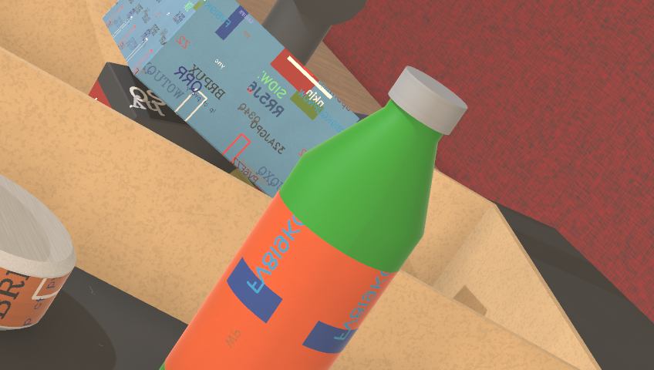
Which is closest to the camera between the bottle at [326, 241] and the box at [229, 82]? The bottle.
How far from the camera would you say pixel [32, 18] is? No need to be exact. 93 cm.
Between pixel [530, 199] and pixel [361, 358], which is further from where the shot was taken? Pixel [530, 199].
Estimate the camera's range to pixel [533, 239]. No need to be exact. 139 cm.
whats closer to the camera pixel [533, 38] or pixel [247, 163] Pixel [247, 163].
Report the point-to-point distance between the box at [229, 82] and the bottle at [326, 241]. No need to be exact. 16 cm.
